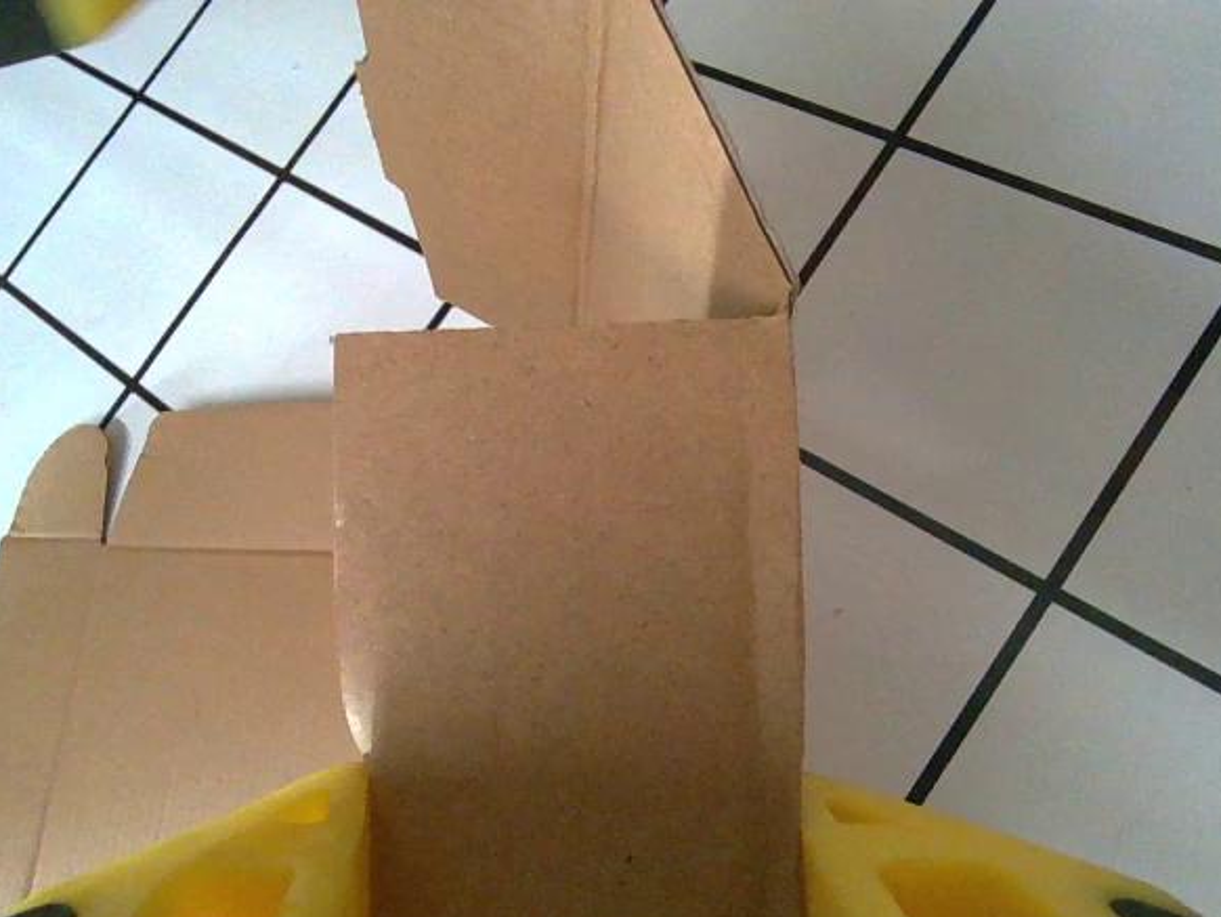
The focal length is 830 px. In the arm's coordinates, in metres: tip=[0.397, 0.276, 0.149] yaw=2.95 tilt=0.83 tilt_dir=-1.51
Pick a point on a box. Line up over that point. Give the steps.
Box: at (548, 498)
Going straight down, the gripper lands at: (582, 818)
Offset right in the image ~ 0.002 m
Offset up in the image ~ 0.031 m
Image right, in the arm's axes = (cos(yaw), sin(yaw)) = (cos(2.95), sin(2.95)) = (-0.982, 0.190)
Image up, in the arm's axes = (-sin(yaw), cos(yaw)) = (-0.190, -0.982)
Move = offset right * image right + offset up * image up = 0.002 * (-0.982, 0.190) + 0.031 * (-0.190, -0.982) = (-0.008, -0.030) m
Goal = tip + move = (0.397, 0.276) + (-0.008, -0.030) = (0.389, 0.246) m
Length of the move = sqrt((-0.008)**2 + (-0.030)**2) = 0.031 m
Already lined up (within 0.02 m)? 0.031 >= 0.02, so no
